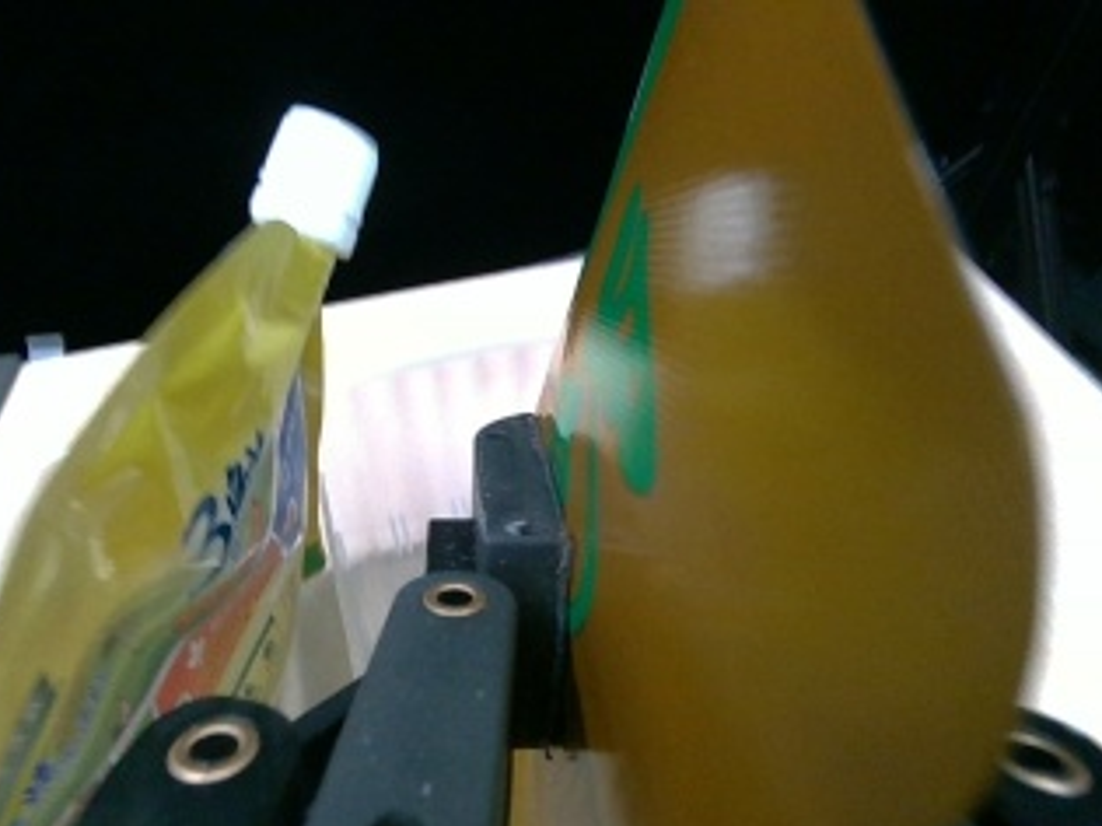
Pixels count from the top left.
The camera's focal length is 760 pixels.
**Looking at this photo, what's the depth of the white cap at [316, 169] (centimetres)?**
The camera is 14.3 centimetres from the white cap at [316, 169].

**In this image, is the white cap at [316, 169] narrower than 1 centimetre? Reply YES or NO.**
NO

